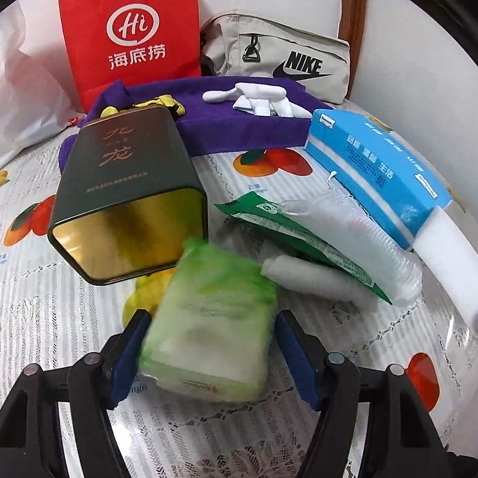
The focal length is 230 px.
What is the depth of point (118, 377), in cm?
6.8
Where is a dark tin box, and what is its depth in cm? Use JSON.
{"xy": [129, 195], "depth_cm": 8.9}
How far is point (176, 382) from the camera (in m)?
0.081
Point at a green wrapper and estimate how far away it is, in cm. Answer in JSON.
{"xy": [291, 228], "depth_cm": 13.1}
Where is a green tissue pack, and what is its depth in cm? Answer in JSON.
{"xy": [208, 331], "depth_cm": 9.1}
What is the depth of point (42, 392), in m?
0.052
